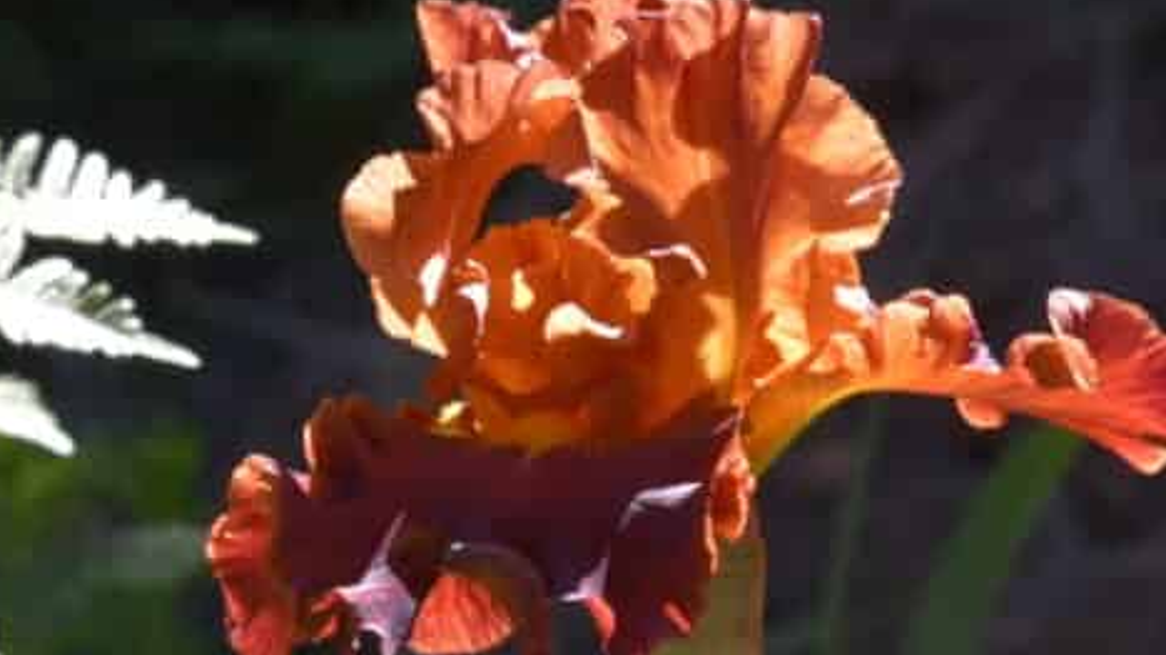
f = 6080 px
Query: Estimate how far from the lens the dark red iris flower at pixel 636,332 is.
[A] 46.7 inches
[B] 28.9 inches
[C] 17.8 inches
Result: B
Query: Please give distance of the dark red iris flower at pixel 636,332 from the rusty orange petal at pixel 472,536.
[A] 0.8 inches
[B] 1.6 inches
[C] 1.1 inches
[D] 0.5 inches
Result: B
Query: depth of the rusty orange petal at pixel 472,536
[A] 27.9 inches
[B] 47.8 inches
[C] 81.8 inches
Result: A
